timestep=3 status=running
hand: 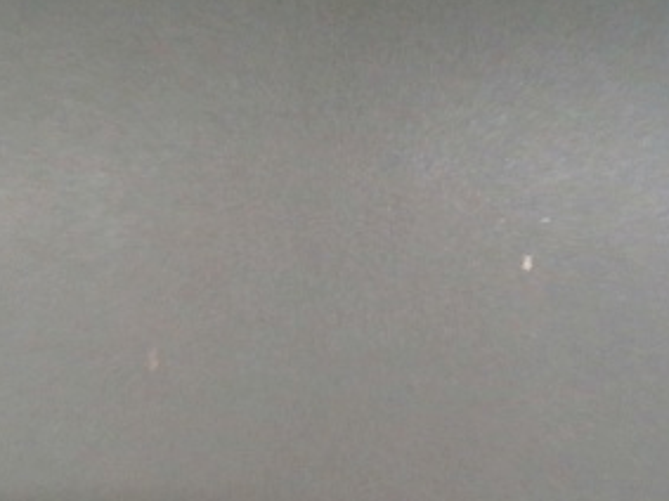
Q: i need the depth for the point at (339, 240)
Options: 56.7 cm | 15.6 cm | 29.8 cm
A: 29.8 cm
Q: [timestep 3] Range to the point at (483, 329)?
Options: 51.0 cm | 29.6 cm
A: 29.6 cm
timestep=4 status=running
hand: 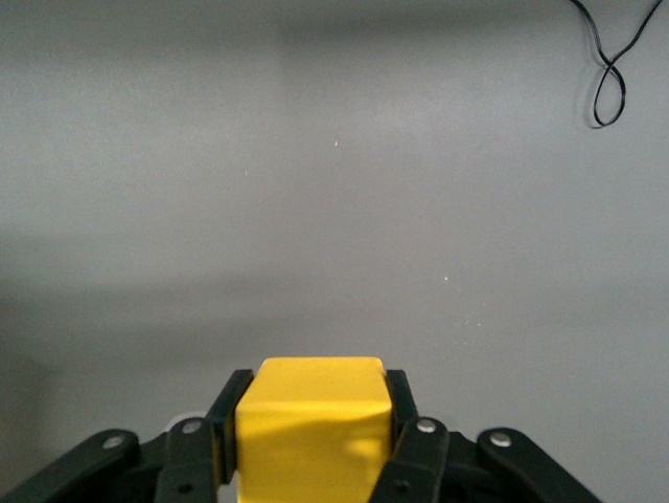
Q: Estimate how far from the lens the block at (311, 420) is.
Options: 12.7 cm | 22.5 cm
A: 12.7 cm
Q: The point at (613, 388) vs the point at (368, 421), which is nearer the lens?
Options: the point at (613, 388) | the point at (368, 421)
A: the point at (368, 421)
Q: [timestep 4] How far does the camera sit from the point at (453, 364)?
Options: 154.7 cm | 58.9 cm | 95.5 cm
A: 58.9 cm
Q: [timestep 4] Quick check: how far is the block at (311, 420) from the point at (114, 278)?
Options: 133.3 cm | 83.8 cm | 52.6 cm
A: 52.6 cm
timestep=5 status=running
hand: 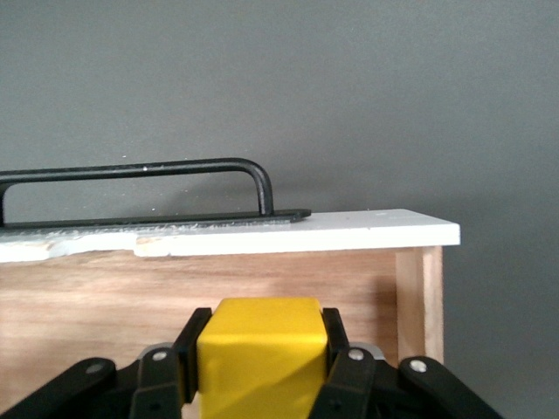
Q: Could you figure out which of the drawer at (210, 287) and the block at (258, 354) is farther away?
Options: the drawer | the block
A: the drawer
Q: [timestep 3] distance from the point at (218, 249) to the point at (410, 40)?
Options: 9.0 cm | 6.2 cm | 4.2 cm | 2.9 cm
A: 9.0 cm
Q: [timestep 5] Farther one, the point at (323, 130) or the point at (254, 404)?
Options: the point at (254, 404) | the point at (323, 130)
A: the point at (323, 130)
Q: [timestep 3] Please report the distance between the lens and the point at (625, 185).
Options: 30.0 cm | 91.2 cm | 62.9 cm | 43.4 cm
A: 30.0 cm
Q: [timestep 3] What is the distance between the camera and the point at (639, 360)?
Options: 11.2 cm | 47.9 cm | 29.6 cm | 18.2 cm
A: 29.6 cm
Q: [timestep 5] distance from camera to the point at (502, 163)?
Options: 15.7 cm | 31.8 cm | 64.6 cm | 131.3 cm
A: 31.8 cm
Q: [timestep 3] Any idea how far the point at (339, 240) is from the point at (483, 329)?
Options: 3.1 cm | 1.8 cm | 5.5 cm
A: 5.5 cm
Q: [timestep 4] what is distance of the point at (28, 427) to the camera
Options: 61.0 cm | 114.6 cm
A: 61.0 cm
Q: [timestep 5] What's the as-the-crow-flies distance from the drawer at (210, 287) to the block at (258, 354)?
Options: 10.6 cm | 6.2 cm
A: 10.6 cm
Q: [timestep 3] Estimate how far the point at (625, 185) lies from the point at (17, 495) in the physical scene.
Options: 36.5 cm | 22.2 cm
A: 22.2 cm
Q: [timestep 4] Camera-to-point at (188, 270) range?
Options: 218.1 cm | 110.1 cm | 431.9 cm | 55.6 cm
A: 55.6 cm
